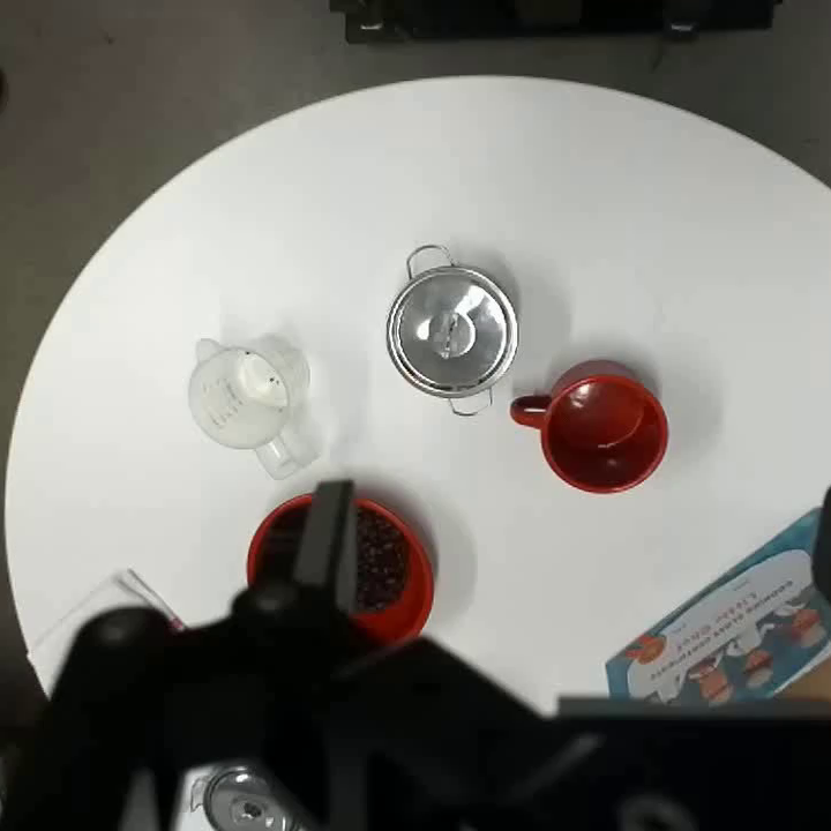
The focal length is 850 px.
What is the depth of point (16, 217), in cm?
161.2
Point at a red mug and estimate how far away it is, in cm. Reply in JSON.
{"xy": [599, 419], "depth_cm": 69.1}
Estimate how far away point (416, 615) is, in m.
0.743
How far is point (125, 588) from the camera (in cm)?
83.4
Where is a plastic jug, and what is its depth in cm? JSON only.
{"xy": [251, 379], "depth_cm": 65.5}
